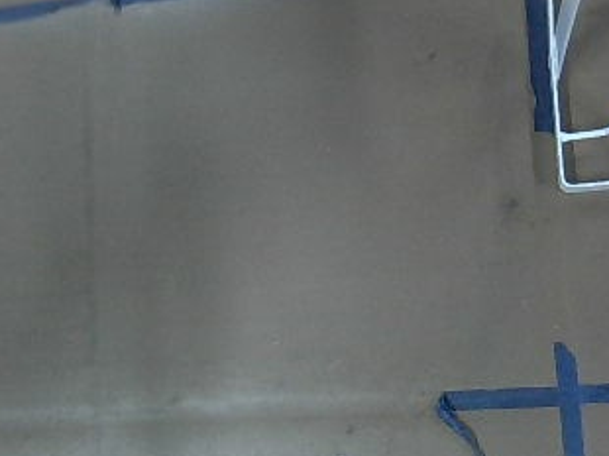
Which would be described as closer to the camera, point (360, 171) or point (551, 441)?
point (551, 441)

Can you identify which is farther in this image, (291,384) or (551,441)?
(291,384)

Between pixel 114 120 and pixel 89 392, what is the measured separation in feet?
0.52

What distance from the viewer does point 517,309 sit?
0.46m

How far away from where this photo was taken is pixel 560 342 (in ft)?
1.50

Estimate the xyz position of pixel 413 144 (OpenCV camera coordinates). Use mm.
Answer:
(58, -44, 491)

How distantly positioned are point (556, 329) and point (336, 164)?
0.14 m

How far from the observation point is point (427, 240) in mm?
480

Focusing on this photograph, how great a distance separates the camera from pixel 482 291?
18.47 inches

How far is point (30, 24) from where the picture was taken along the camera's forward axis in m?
0.56

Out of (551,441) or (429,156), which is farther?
(429,156)

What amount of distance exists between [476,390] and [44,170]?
279 mm

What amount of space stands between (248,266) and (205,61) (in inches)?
4.79

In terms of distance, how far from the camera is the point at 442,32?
0.50 m

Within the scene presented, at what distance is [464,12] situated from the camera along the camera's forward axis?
49.6cm

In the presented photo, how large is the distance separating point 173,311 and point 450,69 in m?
0.20

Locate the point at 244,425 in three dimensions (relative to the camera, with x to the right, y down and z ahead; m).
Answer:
(-0.032, 0.106, 0.487)

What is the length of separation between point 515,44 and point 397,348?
171 mm

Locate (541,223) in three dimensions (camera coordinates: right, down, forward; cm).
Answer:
(12.0, -0.2, 46.8)

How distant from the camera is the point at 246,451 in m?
0.48

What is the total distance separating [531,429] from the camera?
45.2 centimetres
